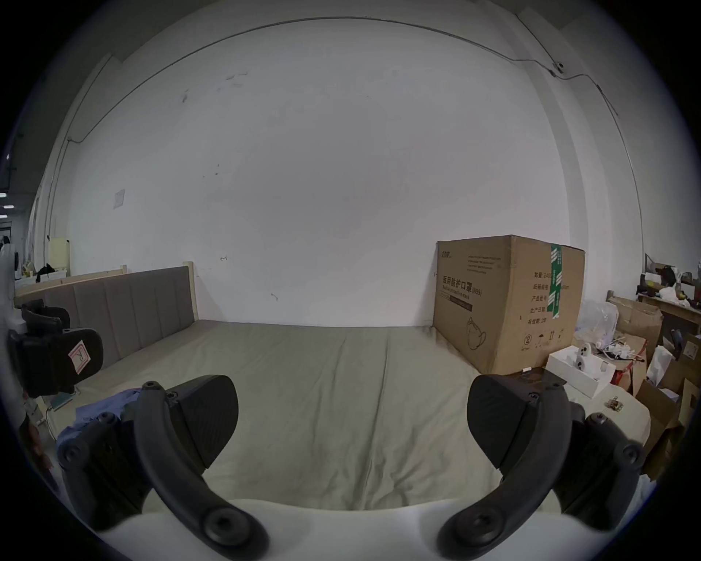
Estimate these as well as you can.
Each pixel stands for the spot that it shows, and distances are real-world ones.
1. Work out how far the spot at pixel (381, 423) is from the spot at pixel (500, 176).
1.507m
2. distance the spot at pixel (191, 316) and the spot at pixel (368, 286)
1.124m
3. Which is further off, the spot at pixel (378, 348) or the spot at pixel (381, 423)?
the spot at pixel (378, 348)
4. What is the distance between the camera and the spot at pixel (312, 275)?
1.116m
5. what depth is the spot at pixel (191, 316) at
1.045m
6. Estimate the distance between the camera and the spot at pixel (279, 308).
1.139m
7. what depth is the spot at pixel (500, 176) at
1.022m
